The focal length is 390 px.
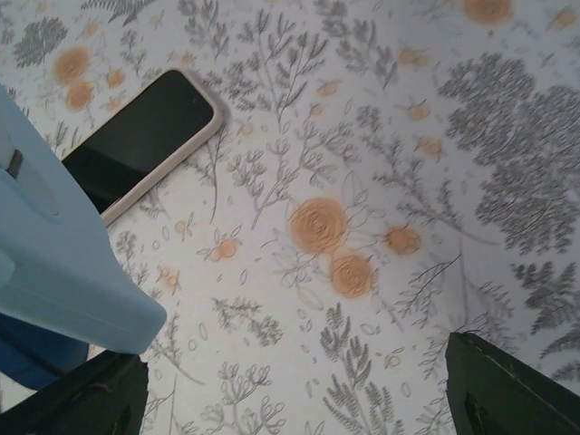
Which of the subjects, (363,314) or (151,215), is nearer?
(363,314)

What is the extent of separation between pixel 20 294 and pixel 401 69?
0.280 m

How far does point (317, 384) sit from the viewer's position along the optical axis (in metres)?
0.234

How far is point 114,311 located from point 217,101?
25.9cm

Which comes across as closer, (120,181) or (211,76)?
(120,181)

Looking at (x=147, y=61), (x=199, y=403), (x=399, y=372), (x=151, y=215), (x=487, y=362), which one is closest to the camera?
(x=487, y=362)

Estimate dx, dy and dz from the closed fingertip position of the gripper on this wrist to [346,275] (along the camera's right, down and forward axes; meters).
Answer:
(0.034, 0.003, 0.154)

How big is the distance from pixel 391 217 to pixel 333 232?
0.038 metres

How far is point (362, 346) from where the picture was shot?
0.235 metres

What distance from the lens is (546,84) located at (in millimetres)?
256

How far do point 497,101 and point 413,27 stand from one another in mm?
86

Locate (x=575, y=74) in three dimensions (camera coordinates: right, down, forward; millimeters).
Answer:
(187, -94, 253)

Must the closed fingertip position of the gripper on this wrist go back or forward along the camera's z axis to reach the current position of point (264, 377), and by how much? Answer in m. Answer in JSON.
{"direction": "forward", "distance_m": 0.148}

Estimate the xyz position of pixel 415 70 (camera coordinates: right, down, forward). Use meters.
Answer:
(0.091, -0.107, 0.281)

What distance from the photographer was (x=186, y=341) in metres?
0.262

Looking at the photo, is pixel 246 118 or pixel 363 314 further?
pixel 246 118

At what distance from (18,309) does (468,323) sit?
223mm

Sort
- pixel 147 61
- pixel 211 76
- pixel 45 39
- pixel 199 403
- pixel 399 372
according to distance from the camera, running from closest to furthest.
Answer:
pixel 399 372
pixel 199 403
pixel 211 76
pixel 147 61
pixel 45 39

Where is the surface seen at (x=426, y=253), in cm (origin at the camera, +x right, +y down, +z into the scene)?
(8.5, 2.2, 24.2)

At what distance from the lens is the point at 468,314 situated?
22.6 centimetres

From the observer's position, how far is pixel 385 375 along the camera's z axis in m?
0.227

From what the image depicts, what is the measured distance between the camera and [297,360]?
0.241 meters

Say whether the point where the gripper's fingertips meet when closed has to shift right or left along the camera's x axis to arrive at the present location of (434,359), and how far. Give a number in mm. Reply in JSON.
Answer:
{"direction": "right", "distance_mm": 82}

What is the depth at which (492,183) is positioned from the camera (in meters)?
0.245

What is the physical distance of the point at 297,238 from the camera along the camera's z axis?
265mm

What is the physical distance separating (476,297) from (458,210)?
55mm

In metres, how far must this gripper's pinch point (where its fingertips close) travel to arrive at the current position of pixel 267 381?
0.162
